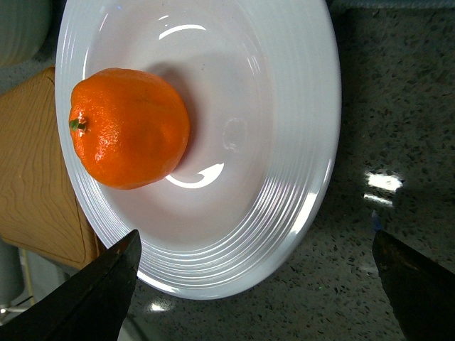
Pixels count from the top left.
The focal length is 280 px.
### Which border of the image, left or right, is farther from the orange near (130, 122)?
right

### Would the orange near (130, 122) be on the left or right hand side of a person facing the camera head-on?
right

